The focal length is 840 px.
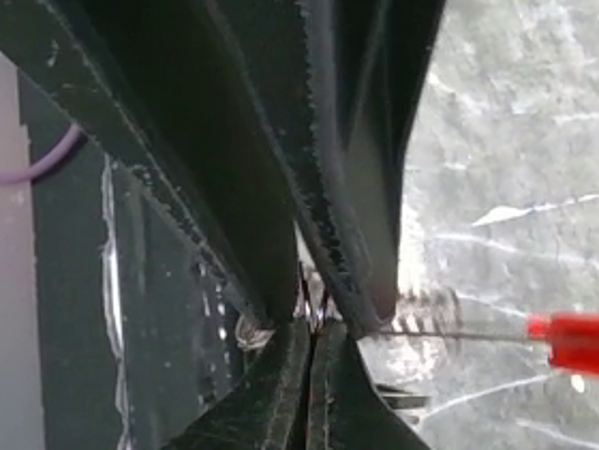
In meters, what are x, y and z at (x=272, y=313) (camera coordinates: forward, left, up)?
(0.141, 0.004, -0.015)

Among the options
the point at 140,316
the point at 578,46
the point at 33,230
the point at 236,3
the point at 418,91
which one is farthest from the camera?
the point at 33,230

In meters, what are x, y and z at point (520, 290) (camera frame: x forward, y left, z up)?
(0.394, -0.105, -0.031)

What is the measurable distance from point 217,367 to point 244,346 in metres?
0.034

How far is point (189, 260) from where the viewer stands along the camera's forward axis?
46.8cm

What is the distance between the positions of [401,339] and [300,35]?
1.071 ft

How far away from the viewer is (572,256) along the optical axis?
389mm

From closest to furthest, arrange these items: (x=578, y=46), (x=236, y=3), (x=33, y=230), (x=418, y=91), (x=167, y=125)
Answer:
(x=236, y=3) < (x=167, y=125) < (x=418, y=91) < (x=578, y=46) < (x=33, y=230)

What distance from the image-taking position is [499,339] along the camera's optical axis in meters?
0.388

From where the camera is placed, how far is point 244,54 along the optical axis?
10.2cm

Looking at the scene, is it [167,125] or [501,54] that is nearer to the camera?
[167,125]

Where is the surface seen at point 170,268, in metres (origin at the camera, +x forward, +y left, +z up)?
(0.471, 0.071, -0.024)

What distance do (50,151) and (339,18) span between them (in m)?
0.444

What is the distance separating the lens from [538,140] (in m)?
0.410

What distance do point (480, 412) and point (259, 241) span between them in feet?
0.912

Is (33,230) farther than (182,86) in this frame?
Yes

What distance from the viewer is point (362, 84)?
0.115m

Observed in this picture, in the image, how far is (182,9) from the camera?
12.2 cm

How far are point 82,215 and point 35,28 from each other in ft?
1.334

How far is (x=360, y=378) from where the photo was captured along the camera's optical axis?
0.369 feet

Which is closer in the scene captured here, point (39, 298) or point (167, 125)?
point (167, 125)

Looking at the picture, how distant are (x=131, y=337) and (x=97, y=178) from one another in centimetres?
9.9

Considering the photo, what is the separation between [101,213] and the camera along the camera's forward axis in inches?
19.48
